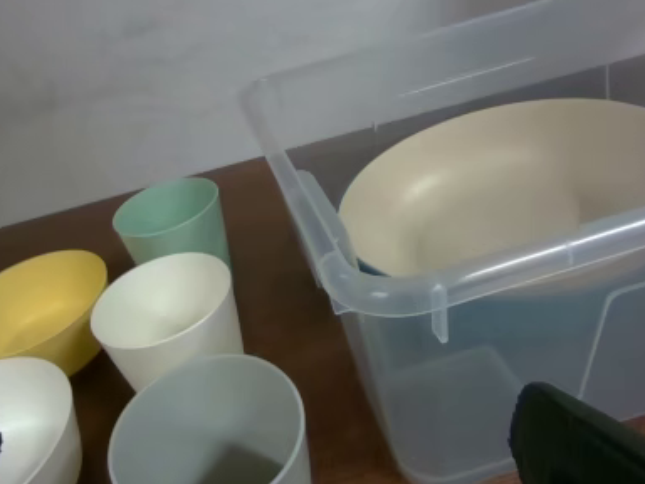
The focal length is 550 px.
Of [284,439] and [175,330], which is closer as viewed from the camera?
[284,439]

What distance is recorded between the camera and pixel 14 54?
1.665 feet

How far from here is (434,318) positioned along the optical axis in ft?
0.603

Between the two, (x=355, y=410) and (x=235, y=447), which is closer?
(x=235, y=447)

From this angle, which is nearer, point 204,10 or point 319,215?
point 319,215

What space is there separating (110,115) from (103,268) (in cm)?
22.9

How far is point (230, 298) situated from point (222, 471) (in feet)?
0.268

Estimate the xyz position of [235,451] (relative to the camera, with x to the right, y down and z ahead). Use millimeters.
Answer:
(-41, 97, 254)

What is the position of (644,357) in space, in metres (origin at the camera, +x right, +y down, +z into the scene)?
(0.130, 0.047, 0.240)

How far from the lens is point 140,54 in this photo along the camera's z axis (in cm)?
53.5

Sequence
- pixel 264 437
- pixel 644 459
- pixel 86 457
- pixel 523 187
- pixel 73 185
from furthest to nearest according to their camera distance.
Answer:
pixel 73 185 > pixel 523 187 > pixel 86 457 > pixel 264 437 > pixel 644 459

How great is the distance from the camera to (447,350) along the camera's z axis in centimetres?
20.1

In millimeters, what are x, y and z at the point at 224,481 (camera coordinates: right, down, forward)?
(-47, 113, 256)

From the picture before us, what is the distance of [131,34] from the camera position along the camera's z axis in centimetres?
52.4

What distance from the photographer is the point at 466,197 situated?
1.370ft

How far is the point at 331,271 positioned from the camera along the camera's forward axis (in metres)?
0.189

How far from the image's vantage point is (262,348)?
35.9cm

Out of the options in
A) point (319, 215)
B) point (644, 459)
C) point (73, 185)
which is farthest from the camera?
point (73, 185)

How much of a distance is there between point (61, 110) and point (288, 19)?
0.839 feet

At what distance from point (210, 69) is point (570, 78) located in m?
0.334

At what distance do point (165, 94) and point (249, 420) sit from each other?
16.38 inches

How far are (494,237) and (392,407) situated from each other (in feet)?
0.622

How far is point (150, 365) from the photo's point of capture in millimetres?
253
